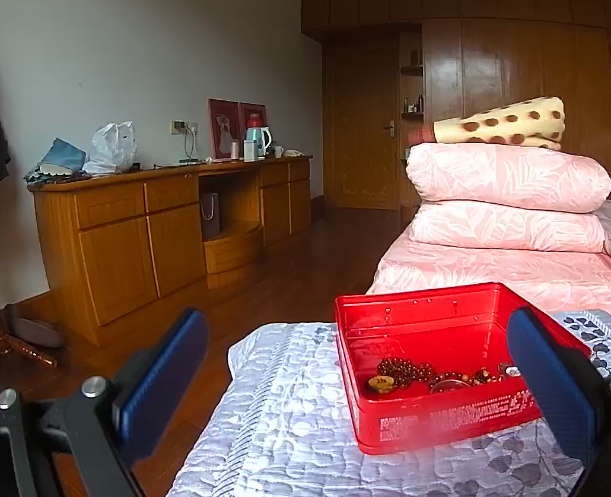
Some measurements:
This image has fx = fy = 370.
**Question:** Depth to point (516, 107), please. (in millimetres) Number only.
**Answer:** 957

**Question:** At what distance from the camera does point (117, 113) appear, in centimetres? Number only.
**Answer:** 181.7

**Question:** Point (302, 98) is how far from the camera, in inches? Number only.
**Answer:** 149.4

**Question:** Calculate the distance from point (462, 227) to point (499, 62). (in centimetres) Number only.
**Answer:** 281.4

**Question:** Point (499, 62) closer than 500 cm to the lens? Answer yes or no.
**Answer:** yes

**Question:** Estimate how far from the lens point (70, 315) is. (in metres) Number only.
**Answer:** 1.470

